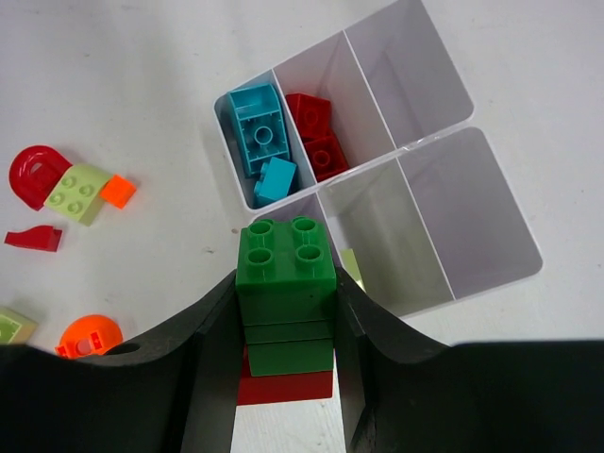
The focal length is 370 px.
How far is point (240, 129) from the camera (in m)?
0.257
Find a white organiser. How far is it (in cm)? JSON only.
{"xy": [456, 226], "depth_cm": 26.7}
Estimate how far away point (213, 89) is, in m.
0.354
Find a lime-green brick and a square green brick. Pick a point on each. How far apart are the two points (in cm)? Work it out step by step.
Lime-green brick: pixel (74, 198), depth ≈ 29.7 cm
Square green brick: pixel (286, 280), depth ≈ 11.6 cm
Offset in the image plane ≈ 18.4 cm
Depth offset = 29.7 - 11.6 = 18.1 cm
Distance = sqrt(offset in the image plane^2 + depth offset^2) = sqrt(18.4^2 + 18.1^2) = 25.8 cm
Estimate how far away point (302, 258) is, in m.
0.119
